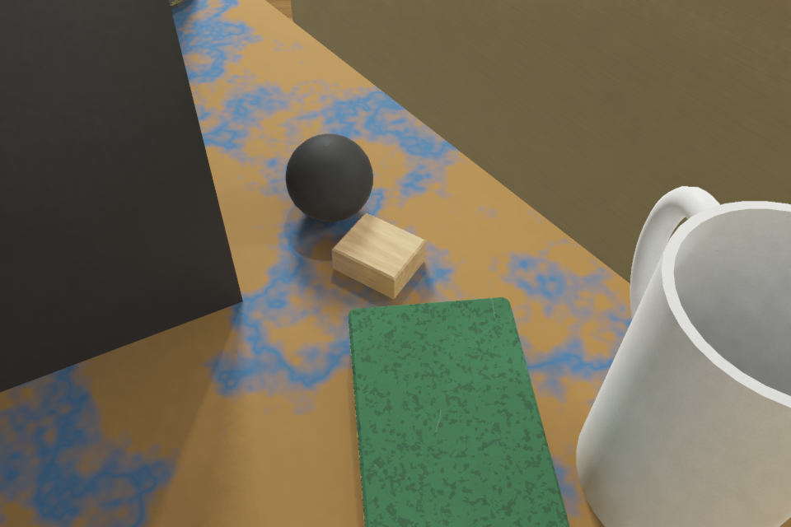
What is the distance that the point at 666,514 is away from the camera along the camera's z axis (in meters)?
0.210

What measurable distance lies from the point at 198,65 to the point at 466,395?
0.271 metres

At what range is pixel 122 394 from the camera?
271 mm

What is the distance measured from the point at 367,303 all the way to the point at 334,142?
0.236 ft

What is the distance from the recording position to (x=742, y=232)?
0.202m

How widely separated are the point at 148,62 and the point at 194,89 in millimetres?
199

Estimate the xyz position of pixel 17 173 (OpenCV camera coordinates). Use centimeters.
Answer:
(-11.3, -2.7, 21.1)

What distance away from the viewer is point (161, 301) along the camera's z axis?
0.277 meters

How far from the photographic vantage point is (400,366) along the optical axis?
0.824 feet

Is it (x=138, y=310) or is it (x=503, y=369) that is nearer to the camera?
(x=503, y=369)

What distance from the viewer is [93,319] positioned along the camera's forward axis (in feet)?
0.876

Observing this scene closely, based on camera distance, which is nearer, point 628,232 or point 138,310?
point 138,310

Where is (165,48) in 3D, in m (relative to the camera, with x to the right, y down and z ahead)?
(-0.067, -0.062, 0.205)

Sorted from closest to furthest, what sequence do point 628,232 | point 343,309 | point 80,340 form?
point 80,340 < point 343,309 < point 628,232

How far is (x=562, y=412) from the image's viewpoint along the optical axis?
26.9cm

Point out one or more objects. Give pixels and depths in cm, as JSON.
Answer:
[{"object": "ball", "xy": [329, 177], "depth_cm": 30.2}, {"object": "mug", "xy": [679, 393], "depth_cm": 17.7}]

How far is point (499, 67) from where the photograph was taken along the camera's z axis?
68.8cm

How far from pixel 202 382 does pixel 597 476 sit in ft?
0.491
